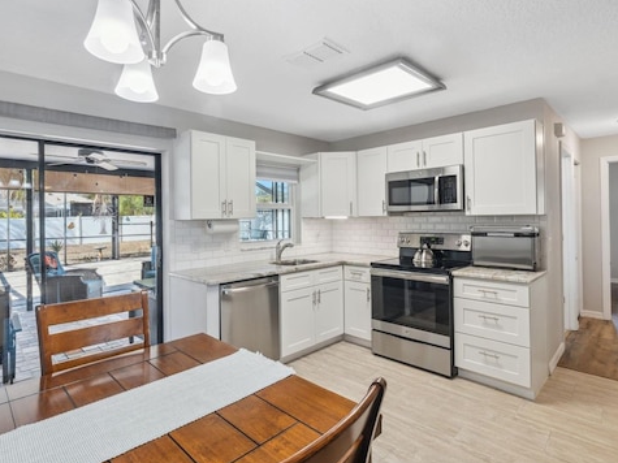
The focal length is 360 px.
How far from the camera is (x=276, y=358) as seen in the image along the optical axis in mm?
3343

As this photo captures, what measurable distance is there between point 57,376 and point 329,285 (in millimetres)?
2752

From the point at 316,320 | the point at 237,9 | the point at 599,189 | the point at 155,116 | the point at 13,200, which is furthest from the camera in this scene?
the point at 599,189

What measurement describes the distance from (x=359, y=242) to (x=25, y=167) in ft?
11.5

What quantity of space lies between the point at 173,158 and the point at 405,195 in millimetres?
2291

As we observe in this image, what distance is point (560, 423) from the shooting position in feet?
8.35

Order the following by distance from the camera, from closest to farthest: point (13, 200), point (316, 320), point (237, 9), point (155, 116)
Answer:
point (237, 9), point (13, 200), point (155, 116), point (316, 320)

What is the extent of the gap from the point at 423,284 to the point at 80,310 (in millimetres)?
2642

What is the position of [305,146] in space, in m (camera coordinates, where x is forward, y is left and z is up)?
(4.46, 0.06, 1.07)

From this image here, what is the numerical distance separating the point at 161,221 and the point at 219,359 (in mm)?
2074

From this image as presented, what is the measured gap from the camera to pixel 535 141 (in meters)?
2.98

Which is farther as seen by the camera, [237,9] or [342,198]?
[342,198]

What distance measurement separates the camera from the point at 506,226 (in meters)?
3.29

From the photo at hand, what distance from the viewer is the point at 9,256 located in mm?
2390

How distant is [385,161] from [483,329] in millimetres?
1868

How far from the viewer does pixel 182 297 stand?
10.1 feet

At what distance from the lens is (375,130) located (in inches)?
166

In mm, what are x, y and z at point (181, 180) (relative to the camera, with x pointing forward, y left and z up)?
(3087, 1127, 455)

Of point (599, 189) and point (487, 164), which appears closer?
point (487, 164)

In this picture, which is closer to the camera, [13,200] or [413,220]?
[13,200]

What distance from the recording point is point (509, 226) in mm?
3283

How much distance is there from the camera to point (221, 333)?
2.88 metres

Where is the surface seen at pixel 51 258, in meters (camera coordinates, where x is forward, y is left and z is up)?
(2.57, 1.92, -0.20)
